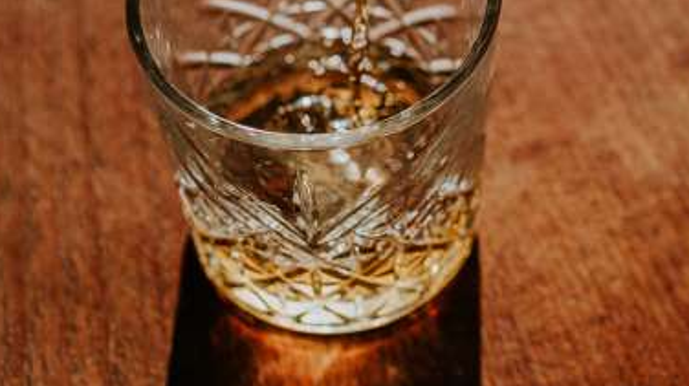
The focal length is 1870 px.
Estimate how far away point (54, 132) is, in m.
0.498
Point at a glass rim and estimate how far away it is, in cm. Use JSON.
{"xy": [288, 136], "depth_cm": 40.6}
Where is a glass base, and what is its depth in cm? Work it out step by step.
Position in the image: (332, 282)
Edge pixels: (211, 282), (457, 271)
Apparent span = sqrt((457 - 211)**2 + (282 - 271)**2) = 246 px
Actual span ~ 6.0 cm
Depth = focal length * actual span / apparent span = 1870 * 6.0 / 246 = 45.6 cm
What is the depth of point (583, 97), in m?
0.506
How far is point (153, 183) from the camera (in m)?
0.487
